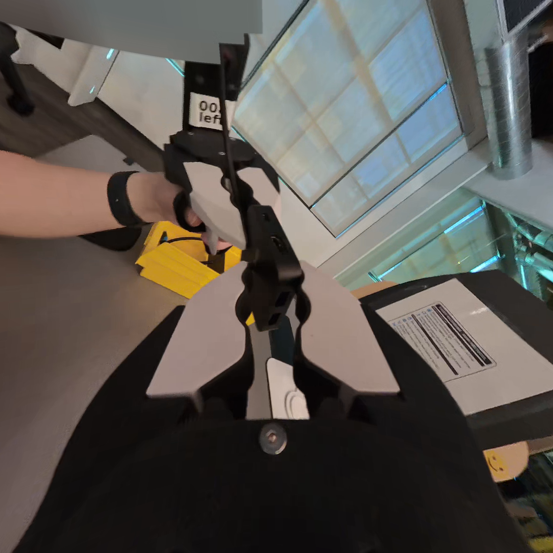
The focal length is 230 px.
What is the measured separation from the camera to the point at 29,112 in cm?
148.8

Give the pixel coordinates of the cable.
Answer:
[225, 120]

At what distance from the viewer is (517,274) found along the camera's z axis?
4.747m

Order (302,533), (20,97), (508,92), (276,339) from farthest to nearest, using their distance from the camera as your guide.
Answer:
1. (508,92)
2. (20,97)
3. (276,339)
4. (302,533)

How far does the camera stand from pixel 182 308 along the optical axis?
93 millimetres

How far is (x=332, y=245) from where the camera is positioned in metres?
3.733

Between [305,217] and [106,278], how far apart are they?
10.358 feet

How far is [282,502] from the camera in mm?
42

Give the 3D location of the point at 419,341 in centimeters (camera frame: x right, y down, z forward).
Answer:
(25.0, 11.3, 40.5)

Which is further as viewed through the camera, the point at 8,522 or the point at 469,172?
the point at 469,172

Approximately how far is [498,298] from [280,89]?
9.224ft

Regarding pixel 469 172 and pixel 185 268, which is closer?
pixel 185 268

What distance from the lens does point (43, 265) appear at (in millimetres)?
320

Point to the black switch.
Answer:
(275, 248)

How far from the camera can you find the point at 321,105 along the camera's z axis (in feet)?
8.381

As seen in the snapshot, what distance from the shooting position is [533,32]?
1962mm

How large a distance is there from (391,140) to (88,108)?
323.8cm

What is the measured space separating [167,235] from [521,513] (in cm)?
399.2

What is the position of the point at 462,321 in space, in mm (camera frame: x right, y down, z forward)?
(316, 77, 395)

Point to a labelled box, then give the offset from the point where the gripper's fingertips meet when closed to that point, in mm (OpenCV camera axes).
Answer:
(434, 338), offset (272, 113, 252)
